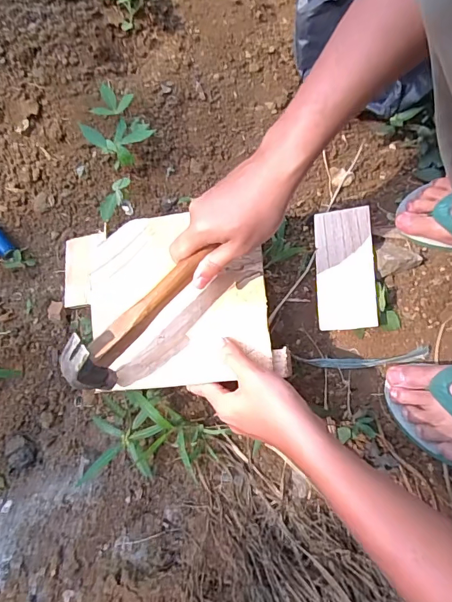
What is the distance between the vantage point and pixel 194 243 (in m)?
0.390

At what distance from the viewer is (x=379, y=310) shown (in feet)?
1.730

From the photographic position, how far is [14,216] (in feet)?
2.114

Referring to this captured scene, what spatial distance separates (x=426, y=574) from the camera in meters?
0.284

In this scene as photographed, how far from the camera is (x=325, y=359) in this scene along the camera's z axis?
1.726 ft

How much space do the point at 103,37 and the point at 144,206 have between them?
0.244 m

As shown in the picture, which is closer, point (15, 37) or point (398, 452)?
point (398, 452)

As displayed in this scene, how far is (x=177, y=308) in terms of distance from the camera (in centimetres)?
47.7

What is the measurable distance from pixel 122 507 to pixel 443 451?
37.6cm

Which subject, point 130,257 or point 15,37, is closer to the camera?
point 130,257

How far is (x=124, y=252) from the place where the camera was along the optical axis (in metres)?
0.504

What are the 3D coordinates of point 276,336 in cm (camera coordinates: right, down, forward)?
(6.6, 4.6, 55.0)

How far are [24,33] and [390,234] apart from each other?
1.945 ft

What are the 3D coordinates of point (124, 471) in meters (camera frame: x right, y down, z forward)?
(-0.128, 0.215, 0.548)

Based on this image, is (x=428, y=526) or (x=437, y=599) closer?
(x=437, y=599)

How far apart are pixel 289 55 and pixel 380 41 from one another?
1.088 feet

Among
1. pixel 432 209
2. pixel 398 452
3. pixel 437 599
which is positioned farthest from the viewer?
pixel 432 209

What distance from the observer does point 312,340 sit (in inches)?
21.47

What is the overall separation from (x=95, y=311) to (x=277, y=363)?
0.721 ft

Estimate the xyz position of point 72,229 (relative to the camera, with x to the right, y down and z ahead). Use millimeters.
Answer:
(-235, -110, 640)

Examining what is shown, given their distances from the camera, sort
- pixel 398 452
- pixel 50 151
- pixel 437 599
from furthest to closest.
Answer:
1. pixel 50 151
2. pixel 398 452
3. pixel 437 599

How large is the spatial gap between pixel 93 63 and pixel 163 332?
39.8 cm

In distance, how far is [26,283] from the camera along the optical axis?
64.1 centimetres
